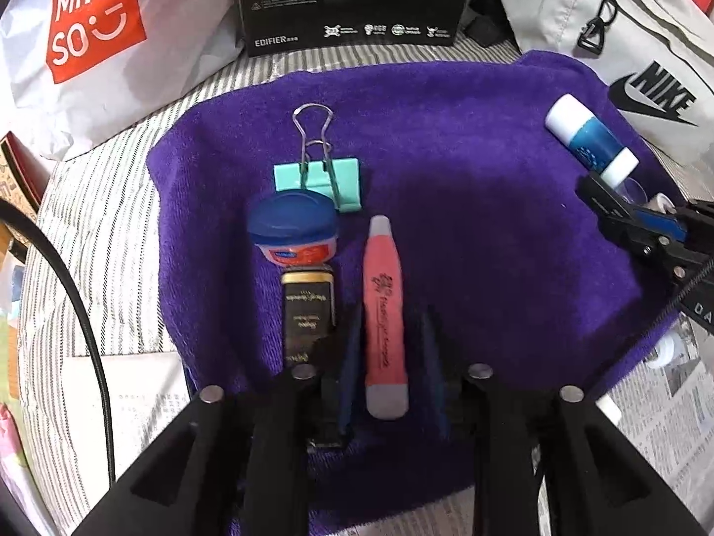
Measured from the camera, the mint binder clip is 14 centimeters away.
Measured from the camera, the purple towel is 15 centimeters away.
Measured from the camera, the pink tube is 12 centimeters away.
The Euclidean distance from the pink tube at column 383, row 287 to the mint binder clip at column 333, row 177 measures 6 centimeters.
